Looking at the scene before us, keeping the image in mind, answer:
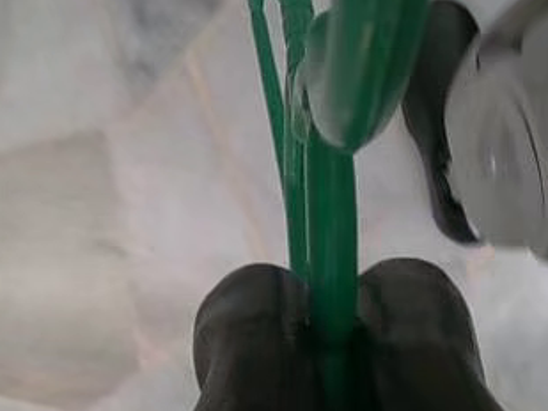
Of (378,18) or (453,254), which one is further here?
(453,254)

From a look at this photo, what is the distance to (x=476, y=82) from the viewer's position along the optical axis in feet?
0.977

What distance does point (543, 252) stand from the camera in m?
0.253

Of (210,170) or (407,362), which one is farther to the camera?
(210,170)

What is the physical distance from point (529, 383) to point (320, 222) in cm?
61.8

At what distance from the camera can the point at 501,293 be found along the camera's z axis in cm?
61.8

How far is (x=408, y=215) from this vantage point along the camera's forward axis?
0.592 metres

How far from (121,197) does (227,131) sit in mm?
111

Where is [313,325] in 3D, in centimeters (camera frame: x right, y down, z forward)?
(0.4, 1.4, 8.0)

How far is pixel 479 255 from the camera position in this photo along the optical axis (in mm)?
607

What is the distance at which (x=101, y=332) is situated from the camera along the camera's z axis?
0.651m

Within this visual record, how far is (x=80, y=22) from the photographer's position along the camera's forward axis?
0.603 m

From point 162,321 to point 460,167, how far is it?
38.0 cm

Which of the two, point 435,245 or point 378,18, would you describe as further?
point 435,245

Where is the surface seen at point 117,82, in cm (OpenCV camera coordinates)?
(-12.9, -10.1, 60.2)

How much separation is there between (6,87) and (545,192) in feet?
1.706

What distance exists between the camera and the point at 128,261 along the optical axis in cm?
63.2

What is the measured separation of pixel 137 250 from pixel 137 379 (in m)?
0.128

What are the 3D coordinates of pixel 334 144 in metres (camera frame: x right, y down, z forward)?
(0.007, -0.007, 0.086)

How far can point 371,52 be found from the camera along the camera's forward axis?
8.6 cm

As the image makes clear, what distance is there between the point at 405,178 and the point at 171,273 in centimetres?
22.0
